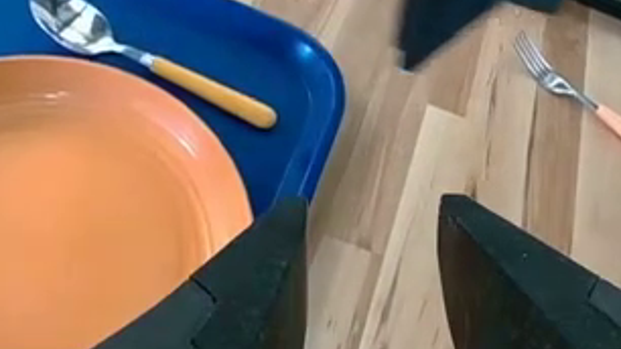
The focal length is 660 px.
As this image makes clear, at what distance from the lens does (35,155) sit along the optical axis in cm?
42.0

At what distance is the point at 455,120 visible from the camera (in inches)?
20.79

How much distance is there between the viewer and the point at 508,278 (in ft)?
0.252

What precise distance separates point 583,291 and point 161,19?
1.580 feet

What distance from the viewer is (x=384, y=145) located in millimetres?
500

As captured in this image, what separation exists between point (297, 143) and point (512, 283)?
41.0 cm

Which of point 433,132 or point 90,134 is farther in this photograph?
point 433,132

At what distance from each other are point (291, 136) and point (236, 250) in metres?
0.402

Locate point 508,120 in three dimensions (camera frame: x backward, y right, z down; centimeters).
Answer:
(-54.2, 16.5, -4.5)

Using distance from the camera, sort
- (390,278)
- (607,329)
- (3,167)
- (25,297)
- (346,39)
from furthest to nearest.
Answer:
(346,39)
(390,278)
(3,167)
(25,297)
(607,329)

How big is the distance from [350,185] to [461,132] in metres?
0.112

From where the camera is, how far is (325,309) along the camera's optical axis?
42.5 centimetres

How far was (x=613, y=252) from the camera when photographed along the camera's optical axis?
499 mm

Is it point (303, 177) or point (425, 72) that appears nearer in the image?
point (303, 177)

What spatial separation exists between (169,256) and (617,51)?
1.541ft

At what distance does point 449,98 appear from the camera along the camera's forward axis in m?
0.540

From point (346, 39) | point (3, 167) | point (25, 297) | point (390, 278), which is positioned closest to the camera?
point (25, 297)

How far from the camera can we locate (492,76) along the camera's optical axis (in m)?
0.563

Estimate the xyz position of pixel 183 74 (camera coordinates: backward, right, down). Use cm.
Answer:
(-47.5, -9.2, -7.4)

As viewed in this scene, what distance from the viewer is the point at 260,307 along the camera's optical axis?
0.227ft

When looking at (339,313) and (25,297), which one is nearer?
(25,297)

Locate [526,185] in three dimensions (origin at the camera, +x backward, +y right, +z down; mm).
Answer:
(-512, 169, 8)

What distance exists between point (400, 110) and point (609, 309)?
0.460 metres
